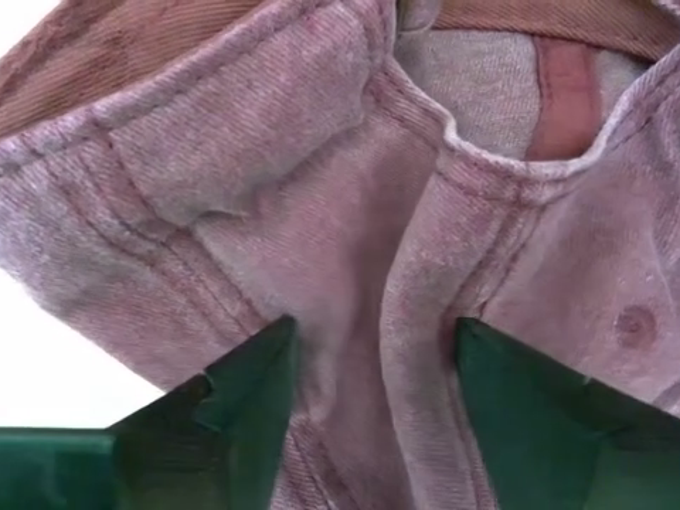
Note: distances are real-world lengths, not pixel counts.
- point (611, 231) to point (298, 269) dist: 74 mm
- camera depth of point (77, 449): 34 mm
- depth to point (157, 250): 104 mm
- d(point (77, 449), point (483, 85)): 105 mm
